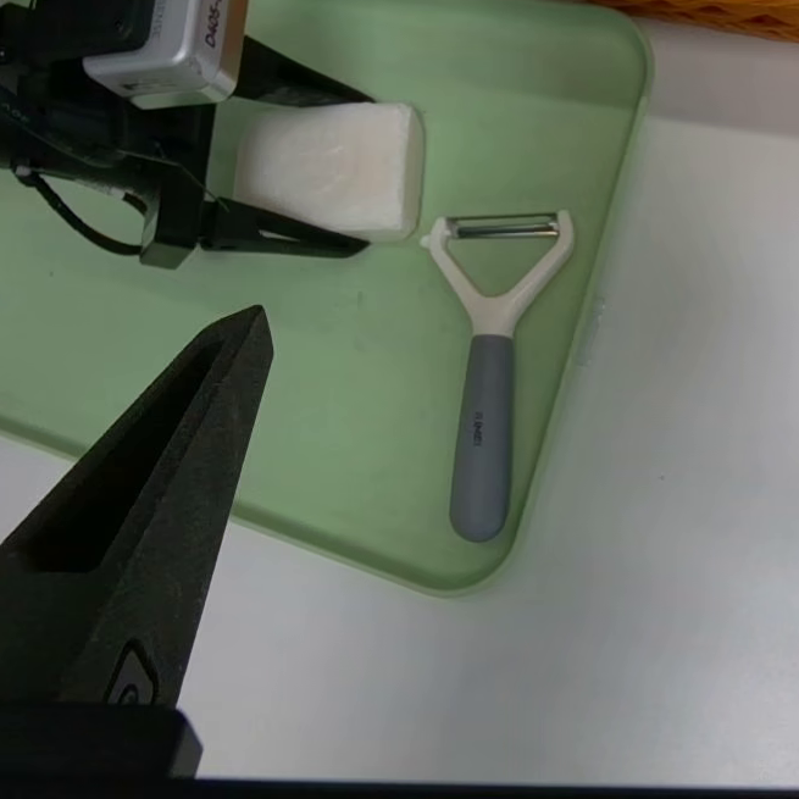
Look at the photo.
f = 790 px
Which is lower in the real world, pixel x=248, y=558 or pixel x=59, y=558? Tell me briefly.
Pixel x=248, y=558 is lower.
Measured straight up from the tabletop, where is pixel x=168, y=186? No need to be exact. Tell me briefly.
It's 9 centimeters up.
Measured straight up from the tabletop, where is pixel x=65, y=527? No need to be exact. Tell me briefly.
It's 26 centimeters up.
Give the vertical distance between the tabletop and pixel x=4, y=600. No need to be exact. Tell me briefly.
It's 27 centimeters up.
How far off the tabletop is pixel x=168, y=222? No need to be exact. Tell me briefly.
It's 9 centimeters up.
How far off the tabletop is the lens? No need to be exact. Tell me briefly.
The camera is at 33 centimeters.
